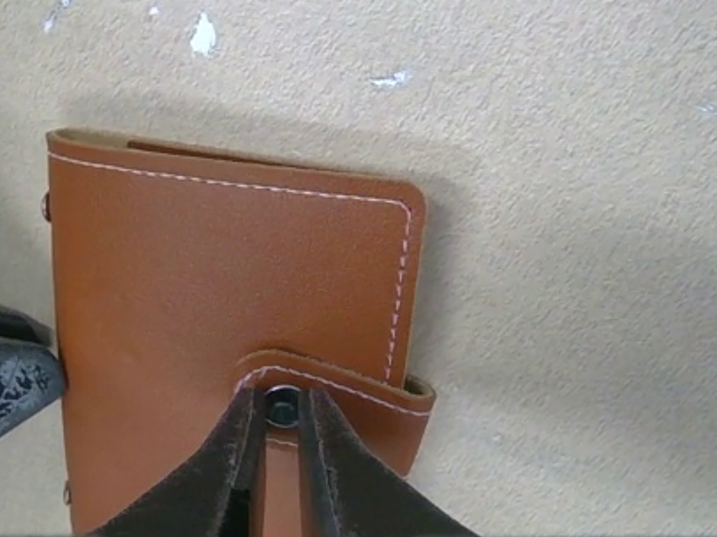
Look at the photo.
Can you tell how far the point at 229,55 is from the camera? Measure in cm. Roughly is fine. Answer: ~15 cm
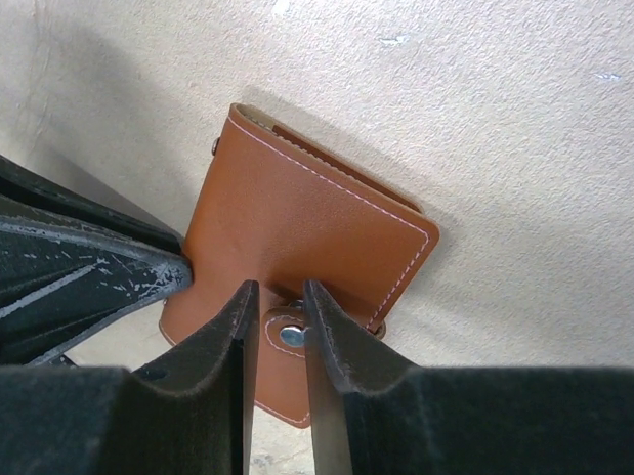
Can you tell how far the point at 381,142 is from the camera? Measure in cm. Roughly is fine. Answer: ~14 cm
